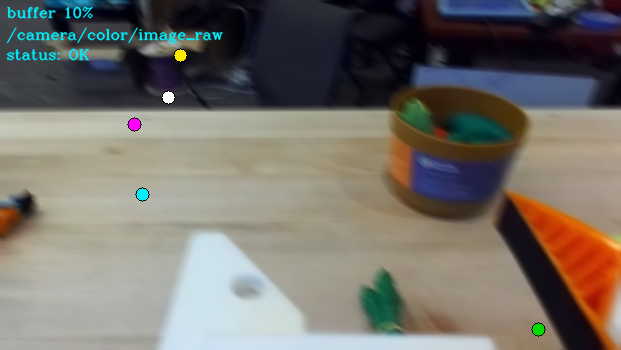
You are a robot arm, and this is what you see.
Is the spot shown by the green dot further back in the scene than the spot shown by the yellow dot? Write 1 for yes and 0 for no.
0

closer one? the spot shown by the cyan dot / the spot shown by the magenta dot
the spot shown by the cyan dot

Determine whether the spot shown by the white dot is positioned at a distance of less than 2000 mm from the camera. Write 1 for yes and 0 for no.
0

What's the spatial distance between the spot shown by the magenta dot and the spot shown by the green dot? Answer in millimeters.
566 mm

